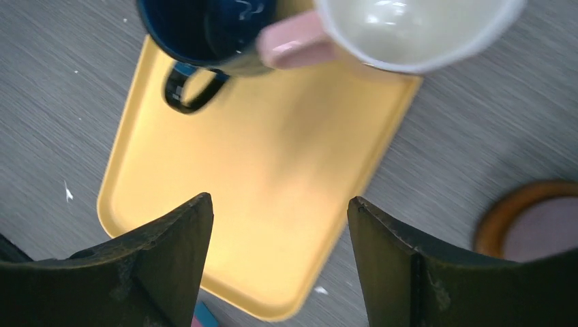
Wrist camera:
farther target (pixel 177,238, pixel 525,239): pixel 525,239
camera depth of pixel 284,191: 10.4 inches
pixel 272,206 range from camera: 10.6 inches
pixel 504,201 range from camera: 9.0 inches
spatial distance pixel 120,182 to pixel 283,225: 6.7 inches
